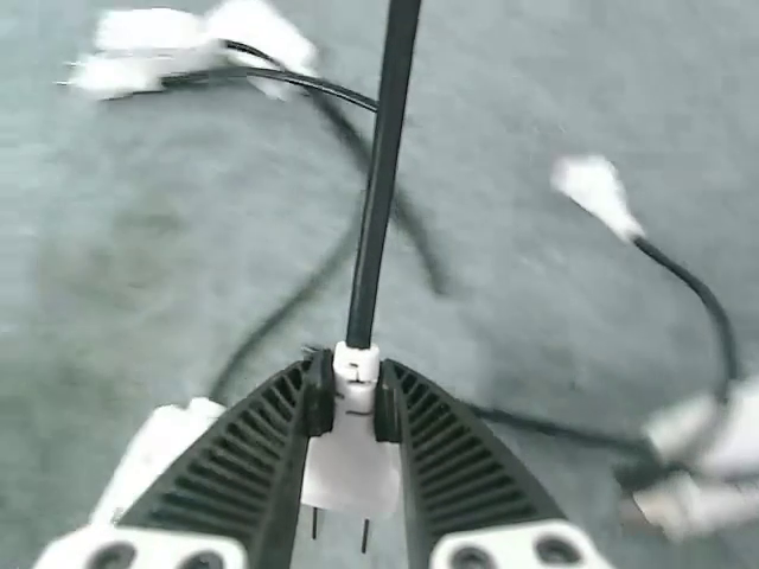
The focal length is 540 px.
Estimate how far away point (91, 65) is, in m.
0.278
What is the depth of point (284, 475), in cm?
9.1
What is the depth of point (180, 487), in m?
0.086
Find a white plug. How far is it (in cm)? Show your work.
Location: (586, 178)
Endpoints: (588, 212), (617, 176)
Size in pixels = √((617 - 588)² + (212 - 176)²) = 46 px
True size ≈ 2.1 cm
Distance = focal length × true size / size in pixels = 540 × 2.1 / 46 = 24.7 cm
